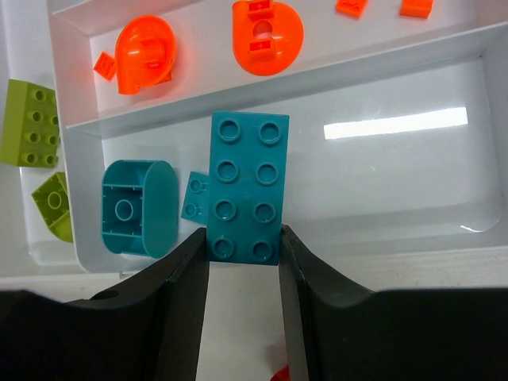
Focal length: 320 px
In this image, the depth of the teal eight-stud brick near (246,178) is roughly 125 millimeters.
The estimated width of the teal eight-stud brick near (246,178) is 29 millimeters.
